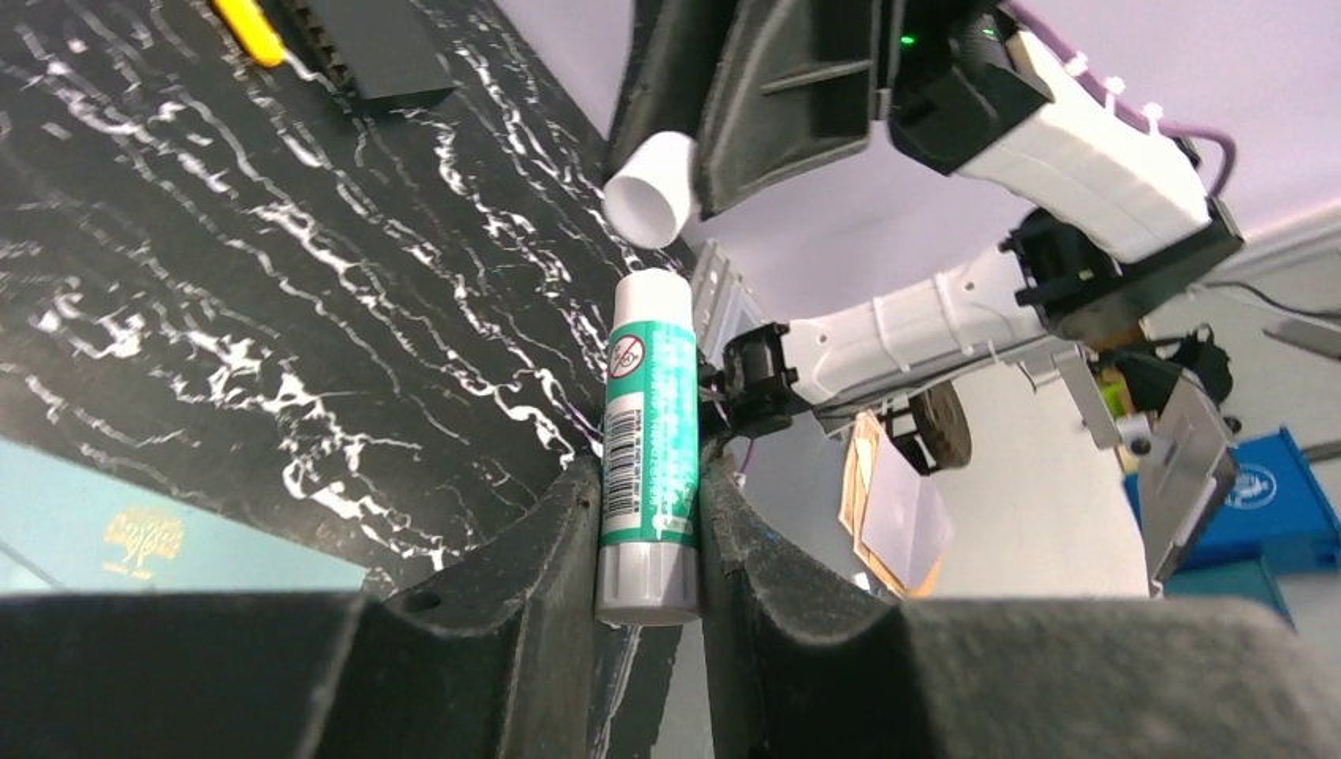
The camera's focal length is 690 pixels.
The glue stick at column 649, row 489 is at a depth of 12.6cm.
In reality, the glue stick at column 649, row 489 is 1.9cm wide.
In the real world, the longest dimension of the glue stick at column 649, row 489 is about 7.4cm.
